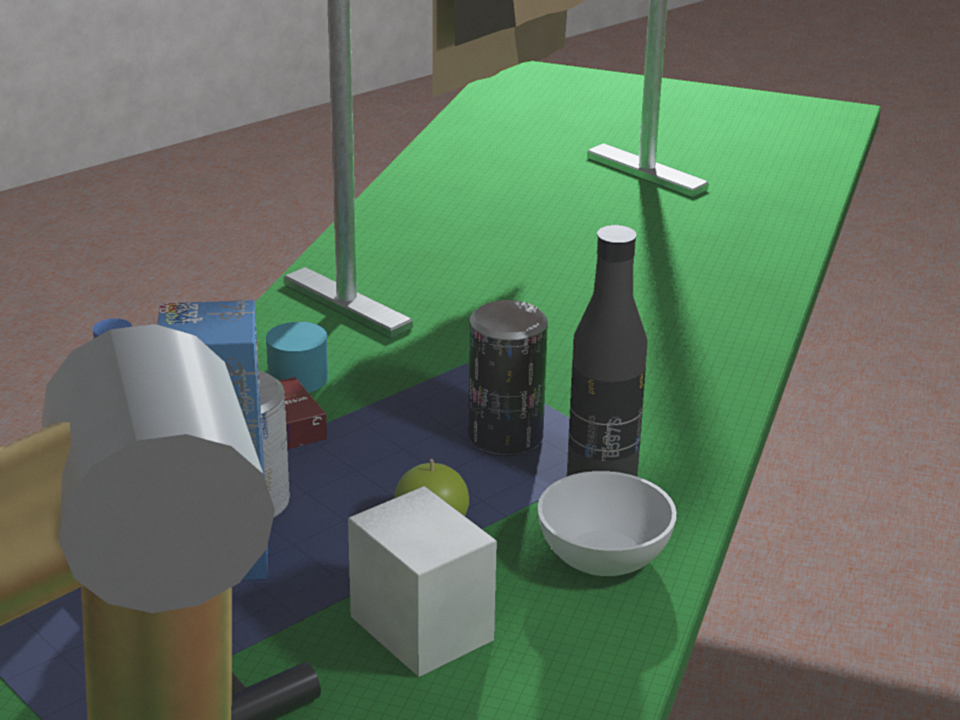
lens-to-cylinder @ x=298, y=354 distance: 153 centimeters
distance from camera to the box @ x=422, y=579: 117 centimeters
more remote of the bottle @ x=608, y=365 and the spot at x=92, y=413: the bottle @ x=608, y=365
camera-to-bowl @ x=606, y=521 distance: 136 centimeters
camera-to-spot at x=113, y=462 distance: 72 centimeters
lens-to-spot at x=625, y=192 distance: 195 centimeters
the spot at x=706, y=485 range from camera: 143 centimeters
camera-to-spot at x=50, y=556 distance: 73 centimeters
